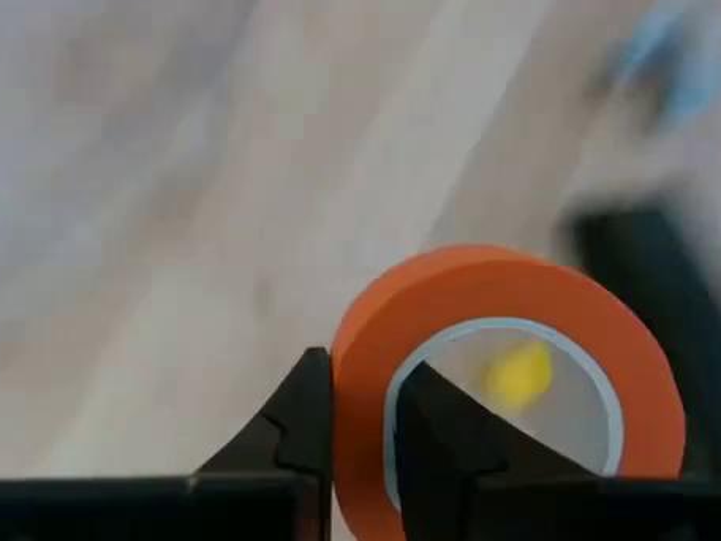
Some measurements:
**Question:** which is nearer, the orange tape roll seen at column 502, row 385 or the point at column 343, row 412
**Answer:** point at column 343, row 412

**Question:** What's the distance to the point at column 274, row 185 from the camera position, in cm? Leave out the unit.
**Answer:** 24.2

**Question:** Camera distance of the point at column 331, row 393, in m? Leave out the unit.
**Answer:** 0.083

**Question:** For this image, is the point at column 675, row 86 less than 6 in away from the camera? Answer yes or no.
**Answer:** no

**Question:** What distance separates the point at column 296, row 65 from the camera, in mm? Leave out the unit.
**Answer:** 253

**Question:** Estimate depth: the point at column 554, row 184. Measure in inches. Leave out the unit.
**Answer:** 10.7

